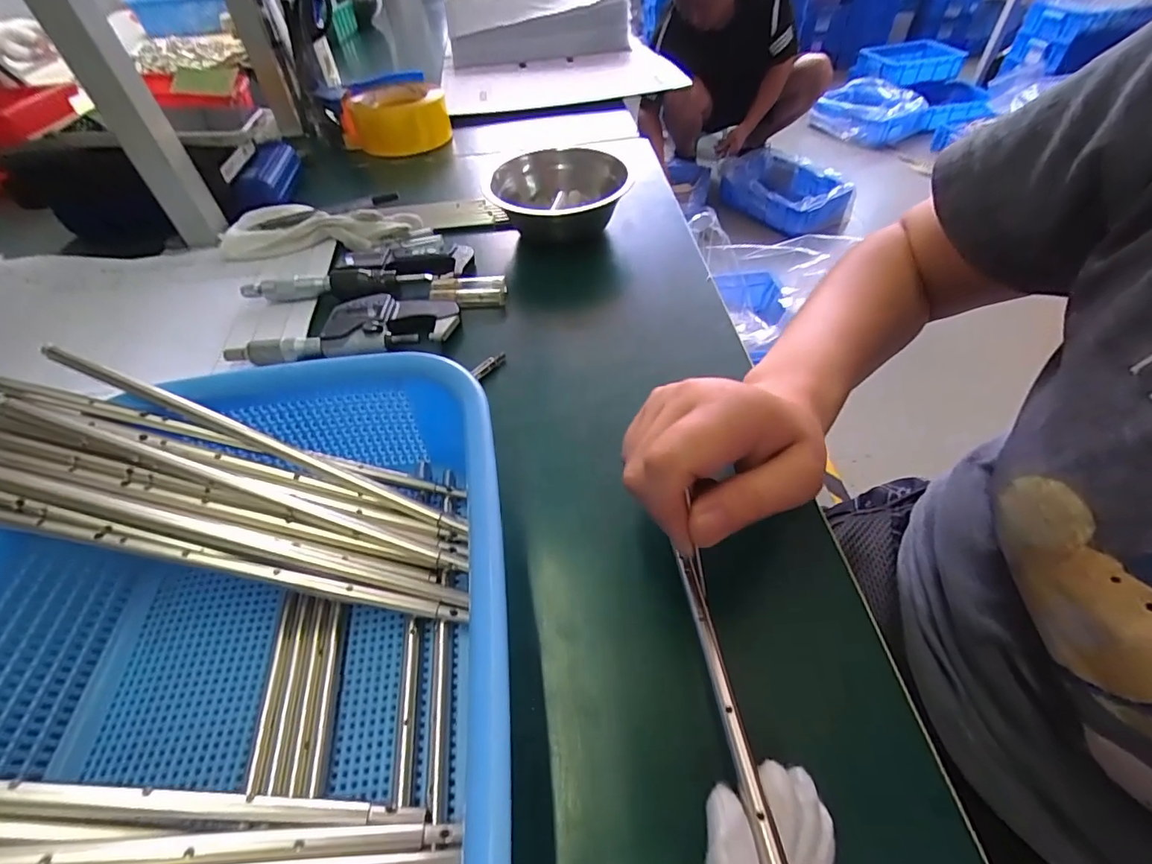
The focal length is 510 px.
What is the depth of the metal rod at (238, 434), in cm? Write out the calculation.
Opposite edges: (42, 346), (466, 531)
Actual span ≈ 22.4 cm
Apparent span = √((466 − 42)² + (531 − 346)²) = 463 px
Distance = focal length × actual span ÷ apparent span = 510 × 22.4 ÷ 463 = 24.7 cm
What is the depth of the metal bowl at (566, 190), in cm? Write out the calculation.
Opposite edges: (485, 191), (628, 191)
Actual span ≈ 13.1 cm
Apparent span = 628 − 485 = 143 px
Distance = focal length × actual span ÷ apparent span = 510 × 13.1 ÷ 143 = 46.7 cm
